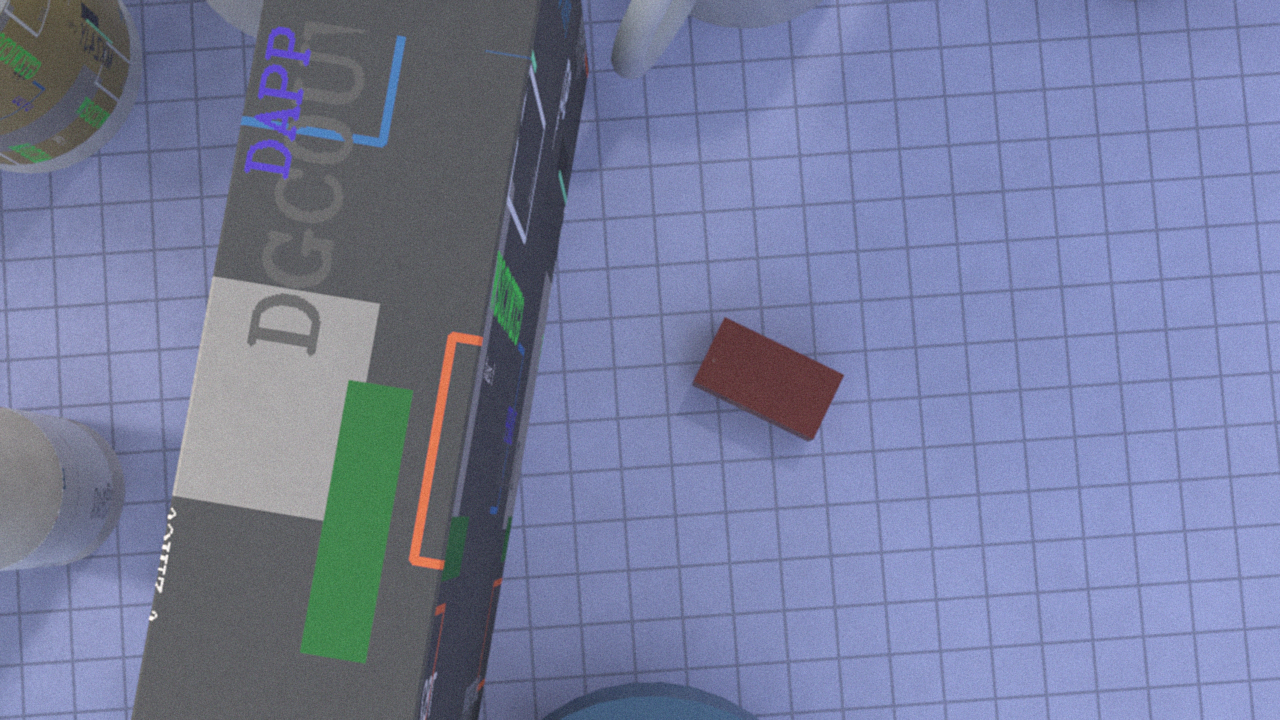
Operator: Looking at this photo, what's the depth of the block @ x=768, y=380? Answer in centimetres. A rough figure will do.
Robot: It's about 59 centimetres away.
Operator: Estimate depth: the point at x=47, y=491. Answer in centimetres. A rough figure will do.
Robot: About 52 centimetres.
Operator: Could you work out the distance between the point at x=423, y=14 and the point at x=47, y=491? Answer in centimetres. A rough figure will do.
Robot: About 19 centimetres.
Operator: the point at x=169, y=690 or the point at x=30, y=136 nearer to camera
Robot: It looks like the point at x=169, y=690 is nearer.
Operator: Can you tell me whether the point at x=423, y=14 or the point at x=228, y=146 is closer to the camera?
Robot: Looks like the point at x=423, y=14.
